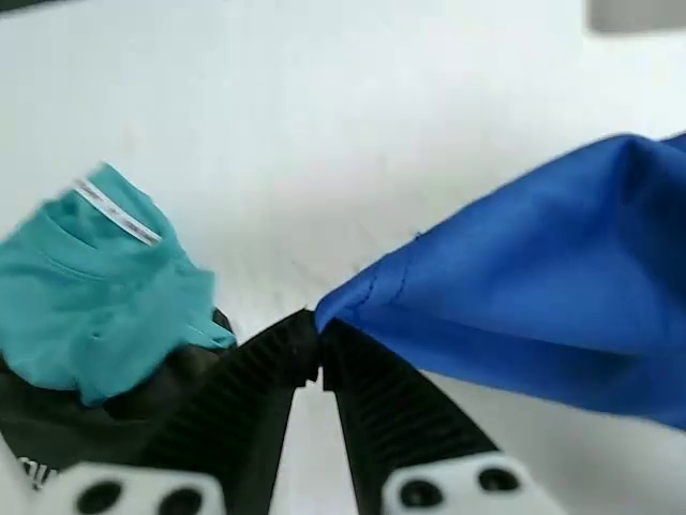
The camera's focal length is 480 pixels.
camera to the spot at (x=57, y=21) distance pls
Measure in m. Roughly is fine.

approximately 0.45 m

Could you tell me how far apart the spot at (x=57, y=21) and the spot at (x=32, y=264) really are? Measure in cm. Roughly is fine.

approximately 26 cm

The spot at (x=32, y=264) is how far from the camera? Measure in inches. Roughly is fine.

approximately 13 in

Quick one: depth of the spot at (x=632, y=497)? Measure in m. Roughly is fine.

approximately 0.28 m

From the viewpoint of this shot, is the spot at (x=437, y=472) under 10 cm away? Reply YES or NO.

YES

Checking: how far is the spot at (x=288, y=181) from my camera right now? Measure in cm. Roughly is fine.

approximately 37 cm

